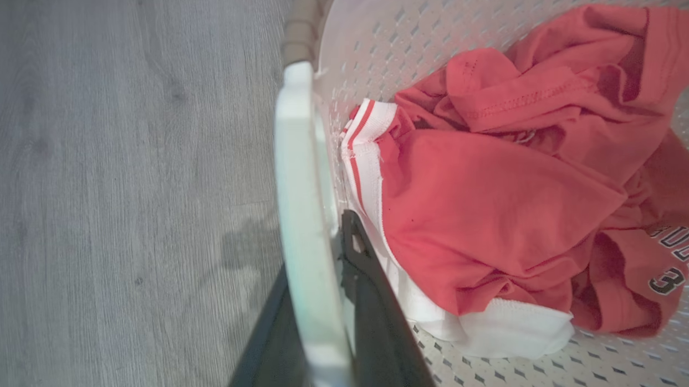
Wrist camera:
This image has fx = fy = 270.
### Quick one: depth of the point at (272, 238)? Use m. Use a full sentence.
The point at (272, 238) has a depth from the camera of 0.361m.

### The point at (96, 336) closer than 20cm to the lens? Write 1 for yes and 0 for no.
0

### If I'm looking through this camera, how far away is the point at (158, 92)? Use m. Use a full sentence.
The range from the camera to the point at (158, 92) is 0.363m.

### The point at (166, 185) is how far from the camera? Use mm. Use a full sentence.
The point at (166, 185) lies at roughly 353mm from the camera.

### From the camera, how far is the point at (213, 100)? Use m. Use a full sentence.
The camera sees the point at (213, 100) at a depth of 0.368m.

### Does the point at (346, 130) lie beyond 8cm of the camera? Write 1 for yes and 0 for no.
1

